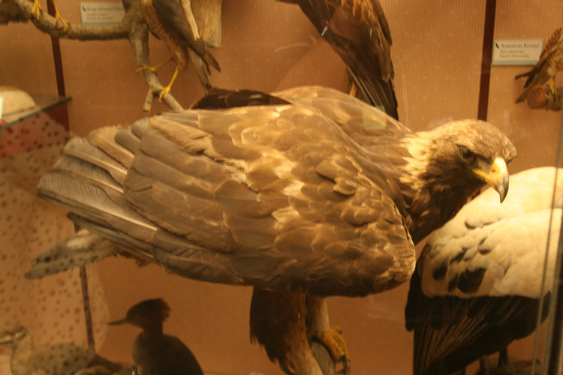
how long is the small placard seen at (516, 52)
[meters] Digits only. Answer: 0.090
